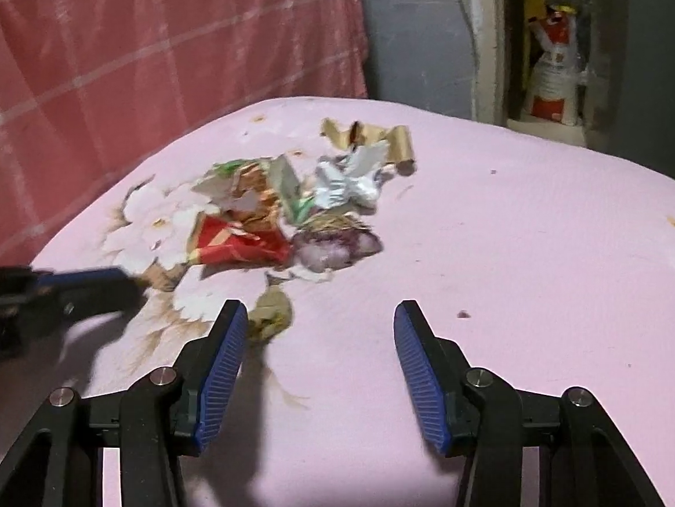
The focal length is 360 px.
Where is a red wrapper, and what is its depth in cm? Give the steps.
Position in the image: (218, 241)
Endpoints: (190, 236), (288, 258)
Apparent size = sqrt((288 - 190)^2 + (258 - 236)^2) = 100 px
Actual size ≈ 4.8 cm
Distance from the camera = focal length * actual size / apparent size = 360 * 4.8 / 100 = 17.3 cm
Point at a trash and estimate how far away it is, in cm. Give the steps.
Position in the image: (330, 241)
Endpoints: (296, 257), (365, 225)
Apparent size = sqrt((365 - 296)^2 + (257 - 225)^2) = 76 px
Actual size ≈ 3.6 cm
Distance from the camera = focal length * actual size / apparent size = 360 * 3.6 / 76 = 17.1 cm
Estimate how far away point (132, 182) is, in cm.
27.9
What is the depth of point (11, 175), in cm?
22.0
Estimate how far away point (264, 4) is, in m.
0.401
